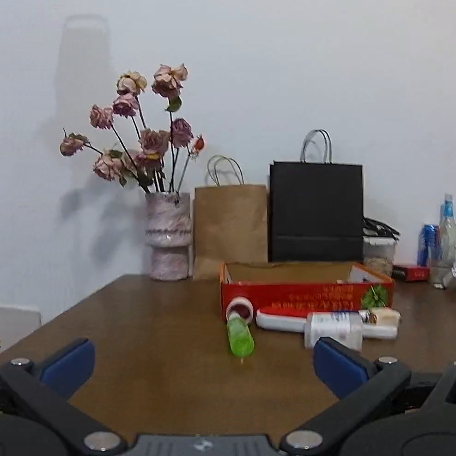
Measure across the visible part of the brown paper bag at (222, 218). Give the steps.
Actual size ≈ 20.8 cm
Edges: (193, 218), (266, 218)
Apparent size = 266 − 193 = 73 px
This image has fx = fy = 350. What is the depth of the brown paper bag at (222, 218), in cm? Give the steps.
Distance = focal length × actual size / apparent size = 350 × 20.8 / 73 = 99.7 cm
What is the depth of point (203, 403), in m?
0.344
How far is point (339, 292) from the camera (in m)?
0.585
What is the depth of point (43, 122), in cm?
103.7
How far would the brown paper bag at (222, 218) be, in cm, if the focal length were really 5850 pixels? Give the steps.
Distance = focal length × actual size / apparent size = 5850 × 20.8 / 73 = 1666.8 cm
